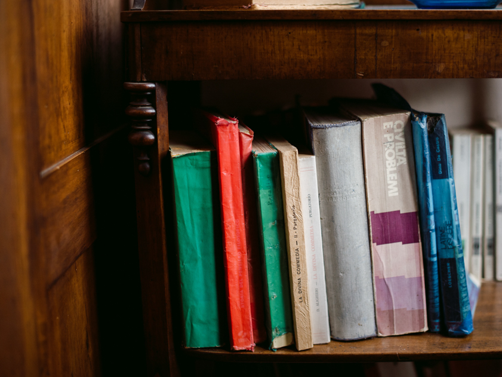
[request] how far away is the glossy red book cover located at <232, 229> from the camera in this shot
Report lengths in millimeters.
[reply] 590 mm.
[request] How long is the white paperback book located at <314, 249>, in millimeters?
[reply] 181 mm.
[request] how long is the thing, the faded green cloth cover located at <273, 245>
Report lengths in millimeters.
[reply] 182 mm.
